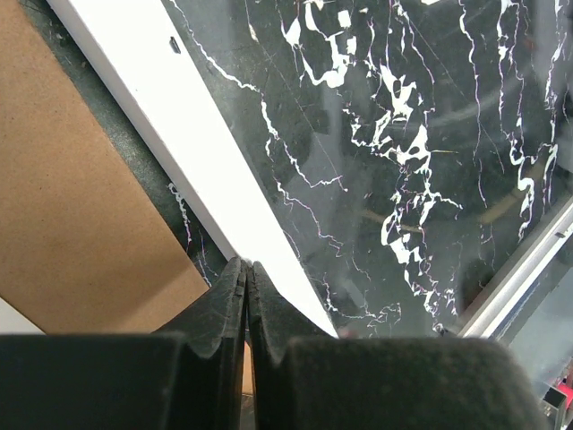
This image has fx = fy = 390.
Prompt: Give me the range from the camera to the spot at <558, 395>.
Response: It's 0.805 m away.

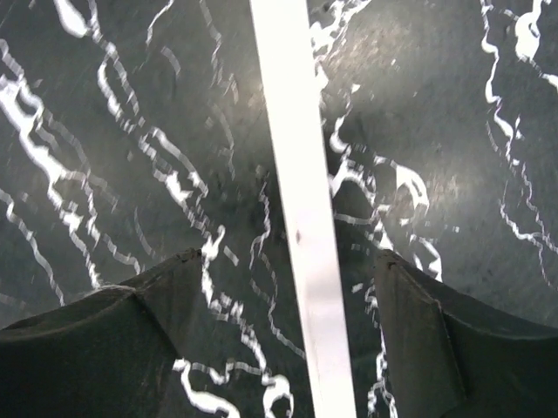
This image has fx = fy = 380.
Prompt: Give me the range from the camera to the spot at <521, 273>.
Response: It's 0.201 m away.

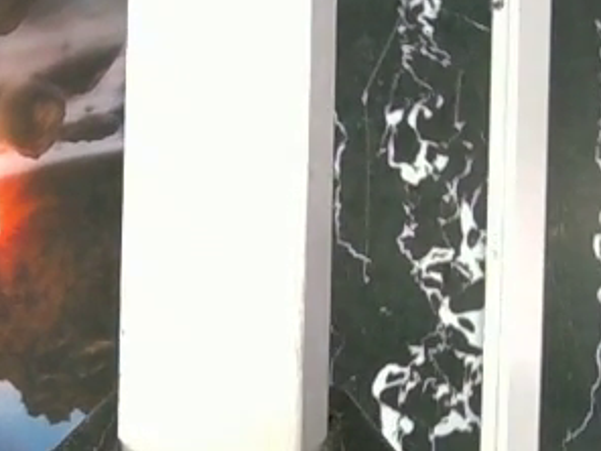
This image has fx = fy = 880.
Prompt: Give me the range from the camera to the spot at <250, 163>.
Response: It's 0.115 m away.

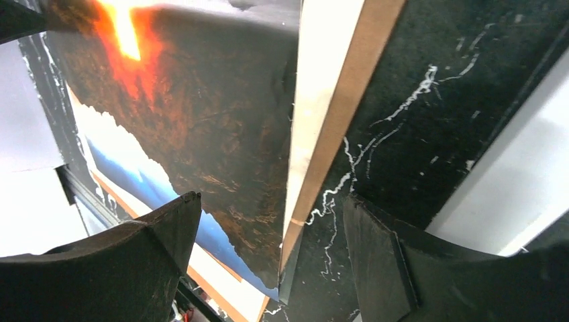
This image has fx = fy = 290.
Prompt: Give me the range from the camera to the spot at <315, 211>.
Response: It's 0.169 m away.

